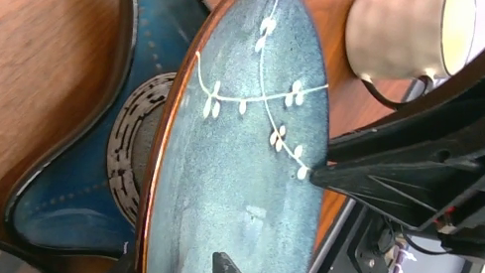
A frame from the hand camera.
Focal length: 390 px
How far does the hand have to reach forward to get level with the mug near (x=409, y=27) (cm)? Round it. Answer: 24 cm
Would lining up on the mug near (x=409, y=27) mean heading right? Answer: yes
